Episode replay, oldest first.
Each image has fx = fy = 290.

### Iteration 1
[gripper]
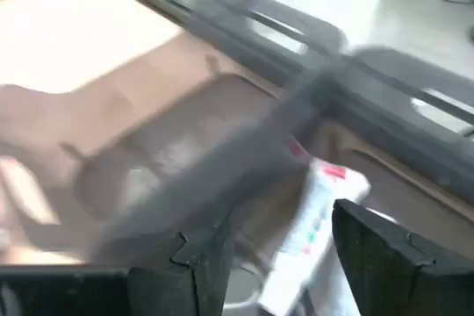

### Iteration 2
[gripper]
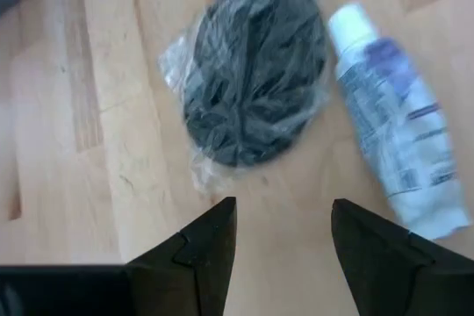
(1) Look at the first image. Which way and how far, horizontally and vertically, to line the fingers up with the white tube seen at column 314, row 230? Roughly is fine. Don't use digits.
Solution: Twenty-three millimetres right, thirty-nine millimetres down.
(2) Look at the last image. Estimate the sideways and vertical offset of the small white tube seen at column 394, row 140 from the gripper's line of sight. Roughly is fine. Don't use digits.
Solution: Forty-five millimetres right, twenty-three millimetres up.
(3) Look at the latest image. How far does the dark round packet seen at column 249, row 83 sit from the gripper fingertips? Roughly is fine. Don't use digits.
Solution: Sixty-eight millimetres.
